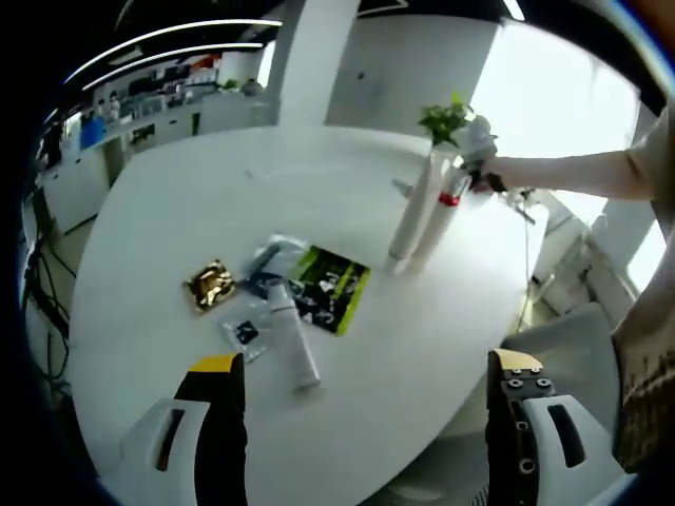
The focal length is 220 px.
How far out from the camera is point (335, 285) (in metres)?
0.28

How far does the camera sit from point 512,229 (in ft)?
2.03

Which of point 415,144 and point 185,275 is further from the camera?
point 415,144

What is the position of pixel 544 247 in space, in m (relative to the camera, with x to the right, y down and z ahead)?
(1.773, -0.117, 1.585)

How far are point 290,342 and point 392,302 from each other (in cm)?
14.9

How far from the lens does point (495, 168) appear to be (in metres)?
0.30

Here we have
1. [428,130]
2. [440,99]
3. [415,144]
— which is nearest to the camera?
[428,130]

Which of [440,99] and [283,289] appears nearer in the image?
[283,289]

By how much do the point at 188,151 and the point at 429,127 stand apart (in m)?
0.99

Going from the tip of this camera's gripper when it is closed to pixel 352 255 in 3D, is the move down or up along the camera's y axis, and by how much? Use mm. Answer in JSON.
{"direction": "up", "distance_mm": 56}

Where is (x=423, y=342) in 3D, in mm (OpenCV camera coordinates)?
(80, 101, 254)

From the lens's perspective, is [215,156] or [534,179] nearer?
[534,179]

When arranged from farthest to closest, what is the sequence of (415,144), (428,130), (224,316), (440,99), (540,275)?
(440,99) → (540,275) → (415,144) → (428,130) → (224,316)

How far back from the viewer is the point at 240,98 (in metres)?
0.80

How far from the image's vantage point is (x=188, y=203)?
1.102 feet

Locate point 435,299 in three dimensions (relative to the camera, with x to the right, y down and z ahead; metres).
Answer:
(0.111, 0.059, 0.310)

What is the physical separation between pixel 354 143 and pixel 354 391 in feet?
2.93

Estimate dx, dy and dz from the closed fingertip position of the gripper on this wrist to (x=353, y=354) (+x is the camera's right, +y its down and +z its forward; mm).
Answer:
(-2, 51, 100)

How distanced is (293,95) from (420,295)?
2711 mm

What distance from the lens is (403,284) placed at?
0.32m

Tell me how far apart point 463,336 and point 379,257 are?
0.17 meters

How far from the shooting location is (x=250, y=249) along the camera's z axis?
296mm

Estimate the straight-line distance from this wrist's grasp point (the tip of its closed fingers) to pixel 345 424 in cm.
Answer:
11.2

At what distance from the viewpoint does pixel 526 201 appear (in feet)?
3.41

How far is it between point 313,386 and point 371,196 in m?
0.42

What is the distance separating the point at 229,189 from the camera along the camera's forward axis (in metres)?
0.40

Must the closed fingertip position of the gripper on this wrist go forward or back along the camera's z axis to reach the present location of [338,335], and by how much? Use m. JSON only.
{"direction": "forward", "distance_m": 0.113}
